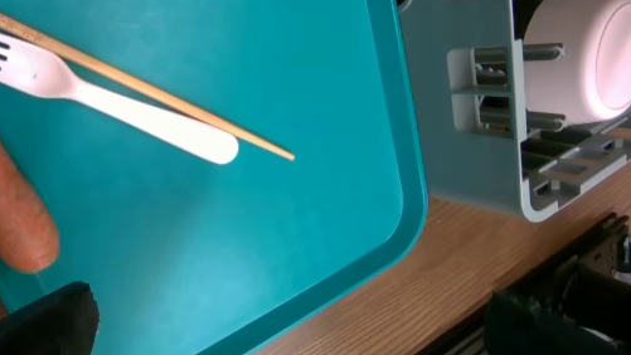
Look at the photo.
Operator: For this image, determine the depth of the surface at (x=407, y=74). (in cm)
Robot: 32.2 cm.
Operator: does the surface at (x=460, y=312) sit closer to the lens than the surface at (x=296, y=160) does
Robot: No.
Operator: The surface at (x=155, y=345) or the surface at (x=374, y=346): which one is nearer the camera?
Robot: The surface at (x=155, y=345).
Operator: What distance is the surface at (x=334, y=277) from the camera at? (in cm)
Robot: 34.5 cm.
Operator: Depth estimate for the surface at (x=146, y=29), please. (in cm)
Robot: 23.1 cm.
